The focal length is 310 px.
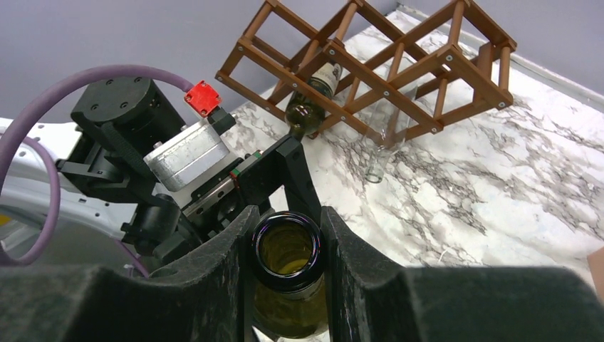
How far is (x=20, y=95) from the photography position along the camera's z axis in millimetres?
523

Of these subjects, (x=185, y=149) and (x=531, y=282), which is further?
(x=185, y=149)

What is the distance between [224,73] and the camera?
0.569 meters

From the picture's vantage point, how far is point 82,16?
0.501 m

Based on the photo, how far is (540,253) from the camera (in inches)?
17.63

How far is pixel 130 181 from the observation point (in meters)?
0.292

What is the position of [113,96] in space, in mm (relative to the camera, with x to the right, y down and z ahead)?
(-147, -59, 237)

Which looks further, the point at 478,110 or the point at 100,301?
the point at 478,110

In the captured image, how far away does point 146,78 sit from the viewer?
0.240 metres

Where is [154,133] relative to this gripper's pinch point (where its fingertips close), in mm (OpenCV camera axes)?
(-114, -50, 97)

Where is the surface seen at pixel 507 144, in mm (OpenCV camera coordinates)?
(366, -52, 550)

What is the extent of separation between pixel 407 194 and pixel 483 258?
0.498ft

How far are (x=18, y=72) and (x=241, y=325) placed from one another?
25.13 inches

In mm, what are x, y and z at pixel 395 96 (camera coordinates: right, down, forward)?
(140, -116, 470)

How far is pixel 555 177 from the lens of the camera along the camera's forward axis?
50.1cm

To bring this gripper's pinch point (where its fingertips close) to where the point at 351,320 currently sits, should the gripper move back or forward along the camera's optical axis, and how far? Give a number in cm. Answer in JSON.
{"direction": "back", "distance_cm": 8.2}

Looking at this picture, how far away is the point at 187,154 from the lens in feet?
0.608

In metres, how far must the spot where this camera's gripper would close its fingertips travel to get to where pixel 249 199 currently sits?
0.123

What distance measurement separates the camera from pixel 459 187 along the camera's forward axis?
0.528 meters

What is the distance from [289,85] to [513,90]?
1.475ft

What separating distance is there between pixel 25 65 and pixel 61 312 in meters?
0.666

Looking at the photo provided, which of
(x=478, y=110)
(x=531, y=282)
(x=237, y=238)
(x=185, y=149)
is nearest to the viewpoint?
(x=531, y=282)

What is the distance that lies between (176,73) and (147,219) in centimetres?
34.7

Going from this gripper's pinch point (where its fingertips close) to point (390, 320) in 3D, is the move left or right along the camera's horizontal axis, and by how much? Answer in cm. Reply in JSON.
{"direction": "right", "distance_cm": 1.9}

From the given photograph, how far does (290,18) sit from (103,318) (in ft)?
1.898

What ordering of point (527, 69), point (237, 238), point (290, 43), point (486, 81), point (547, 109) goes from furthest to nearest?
point (290, 43) > point (527, 69) > point (547, 109) > point (486, 81) > point (237, 238)

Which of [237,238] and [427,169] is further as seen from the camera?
[427,169]
